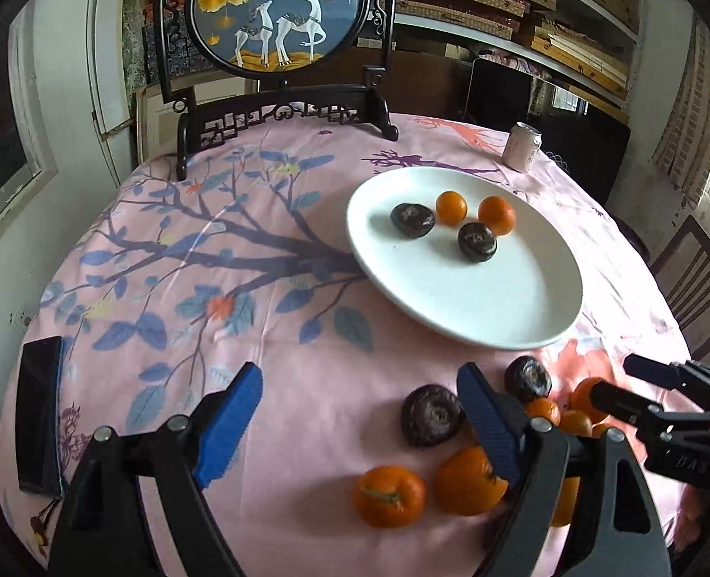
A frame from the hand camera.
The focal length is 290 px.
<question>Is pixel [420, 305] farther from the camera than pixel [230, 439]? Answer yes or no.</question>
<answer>Yes.</answer>
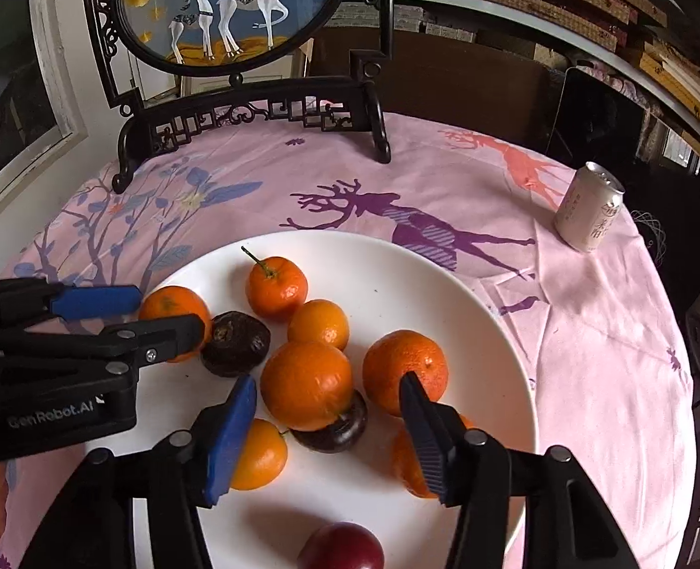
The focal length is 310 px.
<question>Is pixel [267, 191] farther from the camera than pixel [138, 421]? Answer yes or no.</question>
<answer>Yes.</answer>
